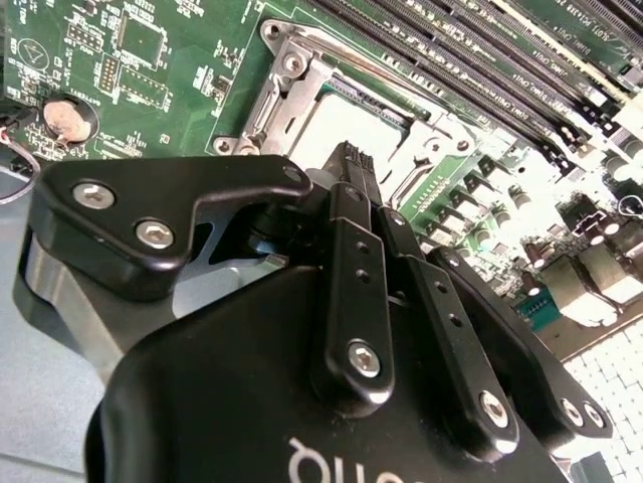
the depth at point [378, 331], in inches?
About 3.0 inches from the camera.
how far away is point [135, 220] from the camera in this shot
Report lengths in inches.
Roughly 3.0 inches.
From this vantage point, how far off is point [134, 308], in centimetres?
7.4 centimetres, roughly.
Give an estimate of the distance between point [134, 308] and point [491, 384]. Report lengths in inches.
Around 2.8 inches, point to point.
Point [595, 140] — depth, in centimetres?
It's 16.0 centimetres away.
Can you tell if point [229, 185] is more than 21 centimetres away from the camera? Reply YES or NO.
NO
